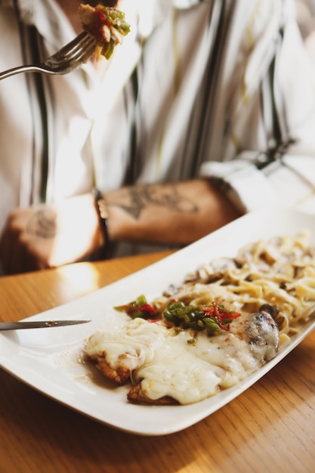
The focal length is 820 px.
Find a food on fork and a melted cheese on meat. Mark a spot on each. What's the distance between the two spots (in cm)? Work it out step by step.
Food on fork: at (103, 27), depth ~ 67.4 cm
Melted cheese on meat: at (175, 359), depth ~ 68.8 cm
Difference in the image plane ~ 28.2 cm
Depth difference = 68.8 - 67.4 = 1.4 cm
Straight-line distance = sqrt(difference in the image plane**2 + depth difference**2) = sqrt(28.2**2 + 1.4**2) = 28.2 cm
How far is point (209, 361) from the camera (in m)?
0.69
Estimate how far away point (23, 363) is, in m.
0.68
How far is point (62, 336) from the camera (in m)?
0.73
